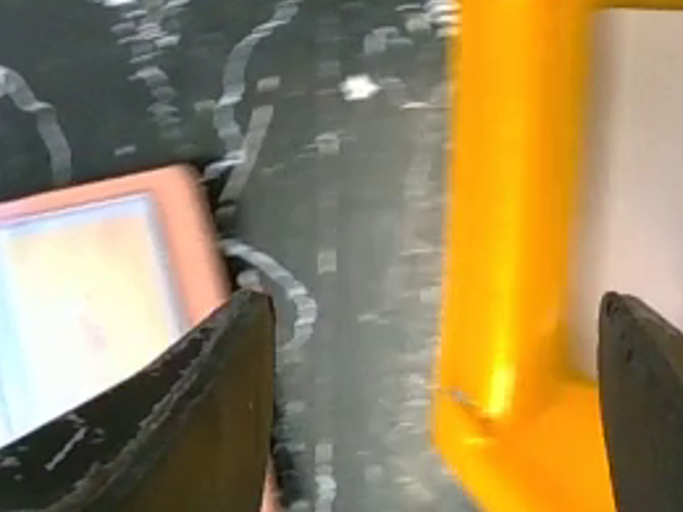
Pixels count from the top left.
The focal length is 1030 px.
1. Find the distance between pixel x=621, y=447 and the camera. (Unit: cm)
About 12.7 cm from the camera.
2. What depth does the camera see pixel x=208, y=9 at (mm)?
279 mm.
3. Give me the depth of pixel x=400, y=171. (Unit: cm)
Close to 26.5 cm.
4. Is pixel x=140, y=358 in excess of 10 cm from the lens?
Yes.
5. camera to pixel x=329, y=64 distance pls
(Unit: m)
Depth: 0.267 m.
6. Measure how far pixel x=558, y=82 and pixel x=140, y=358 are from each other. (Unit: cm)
They're about 14.7 cm apart.
